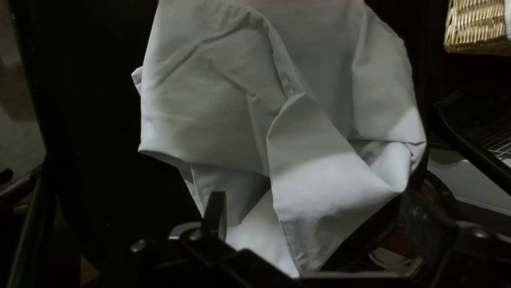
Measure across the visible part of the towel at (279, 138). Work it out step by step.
Physical size: about 22.0 cm
Edges: (141, 138), (424, 138)
Size in the image = 424 - 141 = 283 px
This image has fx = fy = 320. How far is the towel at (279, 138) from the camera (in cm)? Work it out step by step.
Distance from the camera = focal length * physical size / size in the image = 320 * 22.0 / 283 = 24.9 cm
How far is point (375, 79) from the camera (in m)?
0.268
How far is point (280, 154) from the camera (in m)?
0.233
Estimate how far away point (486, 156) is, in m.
0.311
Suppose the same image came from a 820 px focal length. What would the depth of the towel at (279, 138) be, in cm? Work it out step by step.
Distance from the camera = focal length * physical size / size in the image = 820 * 22.0 / 283 = 63.7 cm
